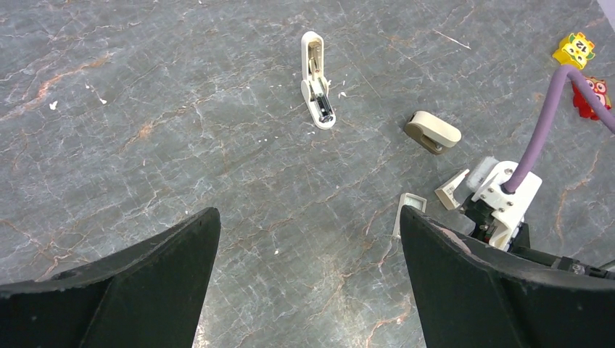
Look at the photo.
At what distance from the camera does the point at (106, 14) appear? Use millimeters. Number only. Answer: 374
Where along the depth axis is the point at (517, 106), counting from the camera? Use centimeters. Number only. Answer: 48
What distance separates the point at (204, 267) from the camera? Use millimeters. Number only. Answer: 127
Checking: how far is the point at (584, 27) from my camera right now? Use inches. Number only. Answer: 23
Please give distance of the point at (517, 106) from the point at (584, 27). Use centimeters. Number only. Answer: 26
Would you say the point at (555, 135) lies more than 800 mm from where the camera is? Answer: no
